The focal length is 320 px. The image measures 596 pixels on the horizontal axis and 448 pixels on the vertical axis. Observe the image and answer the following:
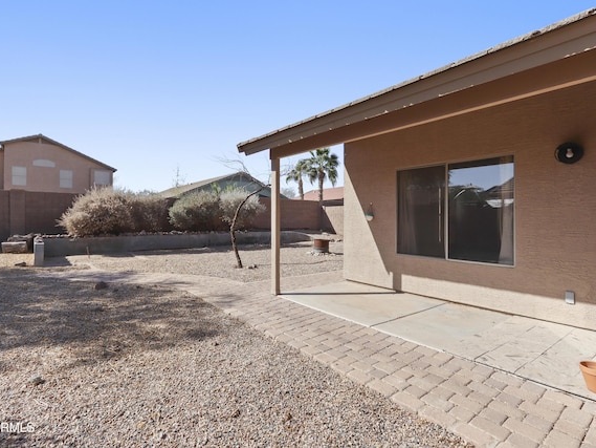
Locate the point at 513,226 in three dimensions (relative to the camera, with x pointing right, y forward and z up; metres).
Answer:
(3.13, 4.61, -0.03)

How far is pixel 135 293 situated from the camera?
5.80 metres

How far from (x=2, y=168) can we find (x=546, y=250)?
3302 cm

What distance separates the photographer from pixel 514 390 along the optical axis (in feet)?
8.50

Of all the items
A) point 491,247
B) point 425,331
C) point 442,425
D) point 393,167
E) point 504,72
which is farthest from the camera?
point 393,167

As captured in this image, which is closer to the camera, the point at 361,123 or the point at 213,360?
the point at 213,360

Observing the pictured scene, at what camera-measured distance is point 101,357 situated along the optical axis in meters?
3.18

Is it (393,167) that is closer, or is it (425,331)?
(425,331)

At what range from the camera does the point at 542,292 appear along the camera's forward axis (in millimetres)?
4302

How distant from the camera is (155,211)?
1391cm

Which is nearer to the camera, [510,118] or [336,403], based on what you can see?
[336,403]

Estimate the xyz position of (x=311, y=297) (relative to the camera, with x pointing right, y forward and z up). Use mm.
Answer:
(238, 5586, -1297)

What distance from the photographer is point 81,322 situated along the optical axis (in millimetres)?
4192

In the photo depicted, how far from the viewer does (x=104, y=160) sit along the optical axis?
2759 centimetres

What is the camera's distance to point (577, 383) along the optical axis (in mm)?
2681

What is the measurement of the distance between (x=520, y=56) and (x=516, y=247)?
9.46ft

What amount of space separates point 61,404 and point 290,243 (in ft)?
44.6

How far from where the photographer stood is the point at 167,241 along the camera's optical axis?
516 inches

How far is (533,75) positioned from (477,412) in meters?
2.79

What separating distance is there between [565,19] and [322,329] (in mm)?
3693

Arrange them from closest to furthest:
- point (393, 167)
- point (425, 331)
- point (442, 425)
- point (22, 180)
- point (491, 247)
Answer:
point (442, 425)
point (425, 331)
point (491, 247)
point (393, 167)
point (22, 180)

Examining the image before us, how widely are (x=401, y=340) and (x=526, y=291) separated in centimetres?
218

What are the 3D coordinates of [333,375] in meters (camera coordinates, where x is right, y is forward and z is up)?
(0.32, 2.86, -1.37)
